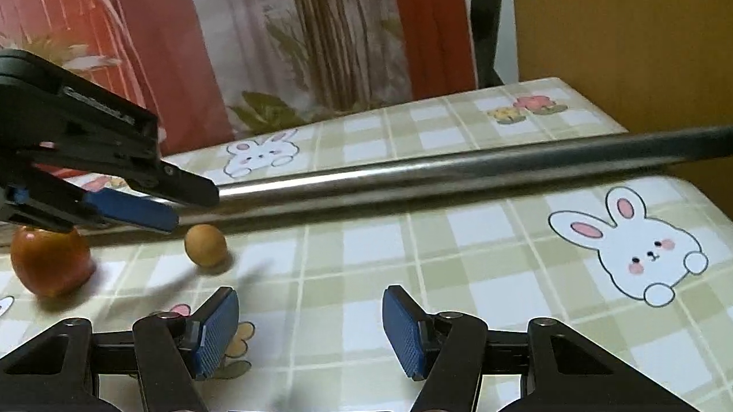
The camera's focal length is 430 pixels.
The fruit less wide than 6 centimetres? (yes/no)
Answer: yes
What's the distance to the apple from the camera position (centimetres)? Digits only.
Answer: 25
